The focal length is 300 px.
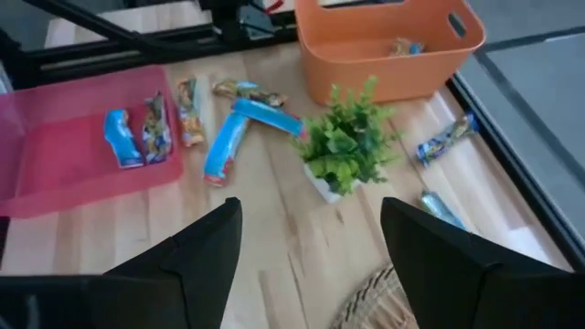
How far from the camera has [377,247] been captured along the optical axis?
401 millimetres

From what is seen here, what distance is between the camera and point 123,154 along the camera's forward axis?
0.439 m

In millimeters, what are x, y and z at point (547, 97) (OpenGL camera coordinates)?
(1440, 358, -1645)

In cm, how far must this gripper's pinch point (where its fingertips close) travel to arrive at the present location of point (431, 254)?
4.2

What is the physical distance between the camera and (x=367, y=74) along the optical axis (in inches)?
17.01

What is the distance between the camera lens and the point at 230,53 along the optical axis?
0.579 metres

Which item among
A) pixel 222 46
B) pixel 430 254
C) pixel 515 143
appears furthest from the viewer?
pixel 515 143

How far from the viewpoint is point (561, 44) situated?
186.0 cm

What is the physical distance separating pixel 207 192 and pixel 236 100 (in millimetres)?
157

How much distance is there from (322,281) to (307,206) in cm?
10.4

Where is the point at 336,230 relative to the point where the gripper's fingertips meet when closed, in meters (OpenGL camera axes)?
(0.053, -0.077, -0.302)

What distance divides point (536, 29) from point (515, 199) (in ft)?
7.103

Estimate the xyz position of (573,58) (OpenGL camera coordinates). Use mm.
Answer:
(1725, 624, -1796)

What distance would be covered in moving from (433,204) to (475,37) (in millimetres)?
266

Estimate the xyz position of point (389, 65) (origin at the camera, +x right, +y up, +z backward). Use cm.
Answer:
(14.0, 13.6, -42.0)

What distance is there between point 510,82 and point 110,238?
6.788ft

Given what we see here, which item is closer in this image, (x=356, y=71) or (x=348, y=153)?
(x=348, y=153)

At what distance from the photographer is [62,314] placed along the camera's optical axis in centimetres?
3.5

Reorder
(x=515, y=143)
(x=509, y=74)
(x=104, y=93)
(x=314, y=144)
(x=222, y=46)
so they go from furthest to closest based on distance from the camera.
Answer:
(x=509, y=74) → (x=515, y=143) → (x=222, y=46) → (x=104, y=93) → (x=314, y=144)

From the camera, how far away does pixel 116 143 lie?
17.47 inches

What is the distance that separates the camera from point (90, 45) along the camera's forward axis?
0.558m

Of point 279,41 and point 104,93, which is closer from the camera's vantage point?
point 104,93

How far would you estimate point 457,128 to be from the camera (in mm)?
470

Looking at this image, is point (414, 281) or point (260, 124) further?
point (260, 124)

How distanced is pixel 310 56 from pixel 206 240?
394mm

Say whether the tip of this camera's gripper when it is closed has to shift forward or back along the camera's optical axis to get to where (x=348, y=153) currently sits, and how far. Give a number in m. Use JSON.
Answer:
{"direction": "forward", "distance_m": 0.215}

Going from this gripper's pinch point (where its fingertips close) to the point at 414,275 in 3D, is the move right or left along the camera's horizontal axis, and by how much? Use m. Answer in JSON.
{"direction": "right", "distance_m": 0.025}
